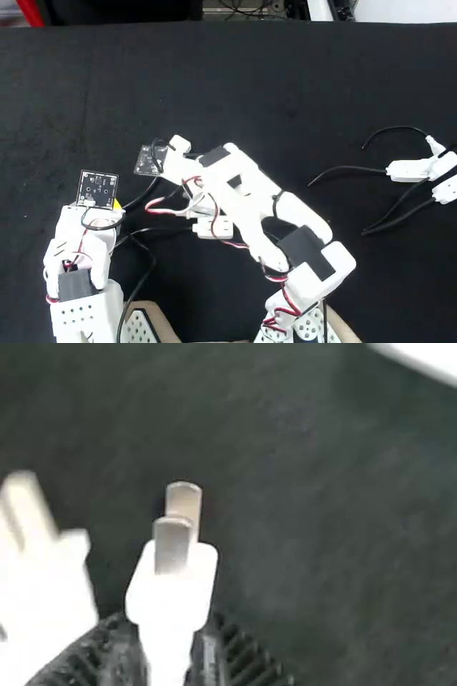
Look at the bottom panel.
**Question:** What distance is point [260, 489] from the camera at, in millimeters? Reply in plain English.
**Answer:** Point [260, 489] has a depth from the camera of 120 mm.

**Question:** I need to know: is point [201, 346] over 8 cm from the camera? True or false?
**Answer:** True.

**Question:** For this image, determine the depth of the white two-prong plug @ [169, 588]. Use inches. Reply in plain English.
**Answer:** The camera is separated from the white two-prong plug @ [169, 588] by 4.5 in.

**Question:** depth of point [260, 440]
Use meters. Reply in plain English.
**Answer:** Along the camera's viewing axis, point [260, 440] is 0.117 m out.

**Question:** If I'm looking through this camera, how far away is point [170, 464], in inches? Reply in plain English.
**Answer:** Point [170, 464] is at a depth of 4.6 in.

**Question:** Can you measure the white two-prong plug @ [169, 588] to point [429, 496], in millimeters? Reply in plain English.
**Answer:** The white two-prong plug @ [169, 588] and point [429, 496] sit about 58 mm from each other.

